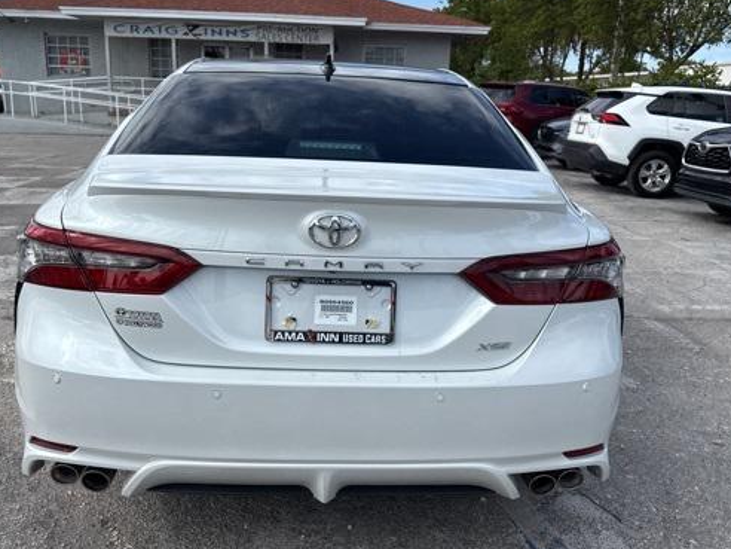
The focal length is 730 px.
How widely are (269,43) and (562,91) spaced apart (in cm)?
1039

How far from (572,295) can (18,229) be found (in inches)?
267

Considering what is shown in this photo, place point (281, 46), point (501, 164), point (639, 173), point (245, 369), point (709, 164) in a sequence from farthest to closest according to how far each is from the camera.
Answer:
point (281, 46), point (639, 173), point (709, 164), point (501, 164), point (245, 369)

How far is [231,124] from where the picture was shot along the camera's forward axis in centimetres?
275

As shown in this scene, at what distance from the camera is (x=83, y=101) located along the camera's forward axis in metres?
20.9

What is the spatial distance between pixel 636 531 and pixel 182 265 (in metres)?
2.01

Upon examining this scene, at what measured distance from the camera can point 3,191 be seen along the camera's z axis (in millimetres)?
10166

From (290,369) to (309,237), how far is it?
40cm

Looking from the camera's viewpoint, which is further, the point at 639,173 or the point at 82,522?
the point at 639,173

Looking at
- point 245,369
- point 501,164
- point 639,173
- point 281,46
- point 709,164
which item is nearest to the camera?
point 245,369

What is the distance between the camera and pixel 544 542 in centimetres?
275

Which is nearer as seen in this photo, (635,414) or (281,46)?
(635,414)

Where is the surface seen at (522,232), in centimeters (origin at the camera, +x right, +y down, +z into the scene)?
(48, -13, 224)

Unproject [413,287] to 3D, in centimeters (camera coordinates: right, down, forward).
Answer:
(14, 4, 219)

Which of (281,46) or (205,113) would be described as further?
(281,46)

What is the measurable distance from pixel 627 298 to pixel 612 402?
3.82 metres

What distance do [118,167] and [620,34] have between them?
27407 mm

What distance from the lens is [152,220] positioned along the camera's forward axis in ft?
6.98

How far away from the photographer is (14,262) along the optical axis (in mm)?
6293

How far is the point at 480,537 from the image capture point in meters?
2.76

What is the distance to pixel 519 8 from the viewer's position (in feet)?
115

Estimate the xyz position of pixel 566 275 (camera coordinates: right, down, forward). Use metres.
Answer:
(0.62, 0.00, 2.28)

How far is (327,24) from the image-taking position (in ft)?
72.3
